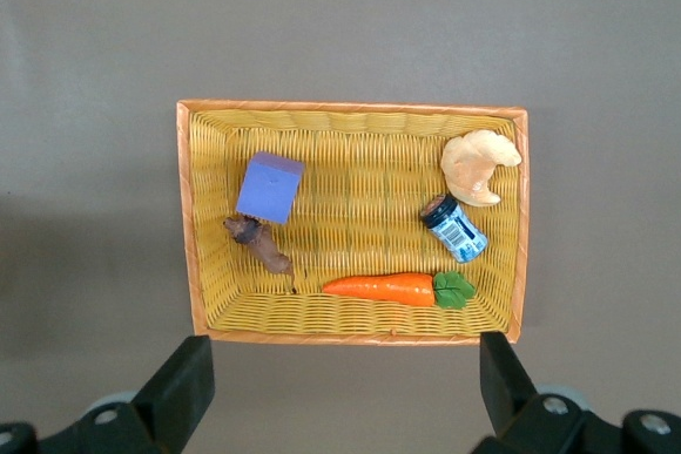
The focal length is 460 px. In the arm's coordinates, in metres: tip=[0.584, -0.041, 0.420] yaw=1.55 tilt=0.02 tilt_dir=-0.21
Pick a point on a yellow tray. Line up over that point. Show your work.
Yellow tray: pixel (354, 108)
Where the gripper would land: (367, 176)
Error right in the picture: about -0.013 m
Error up in the picture: about 0.085 m
Picture right, in the arm's axes = (cos(yaw), sin(yaw)) = (cos(1.55), sin(1.55)) = (0.021, 1.000)
Picture up, in the arm's axes = (-sin(yaw), cos(yaw)) = (-1.000, 0.021)
Move = error right * picture right + error up * picture up = -0.013 * (0.021, 1.000) + 0.085 * (-1.000, 0.021) = (-0.085, -0.011) m
Goal = tip + move = (0.584, -0.041) + (-0.085, -0.011) = (0.499, -0.052) m
Distance to move = sqrt((-0.085)^2 + (-0.011)^2) = 0.086 m
Lined up already (within 0.02 m)? 0.086 >= 0.02, so no
